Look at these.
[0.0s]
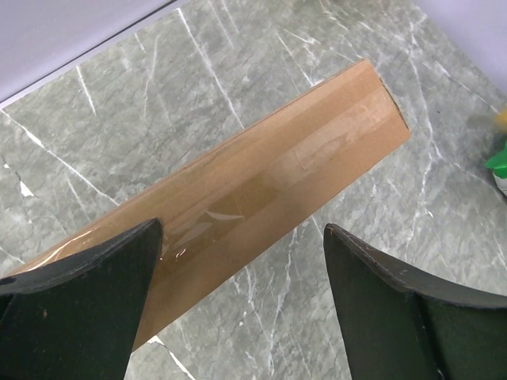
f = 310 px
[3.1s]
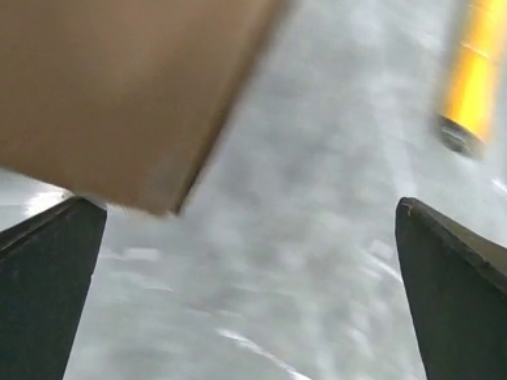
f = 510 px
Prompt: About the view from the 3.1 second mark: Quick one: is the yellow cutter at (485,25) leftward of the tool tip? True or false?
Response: false

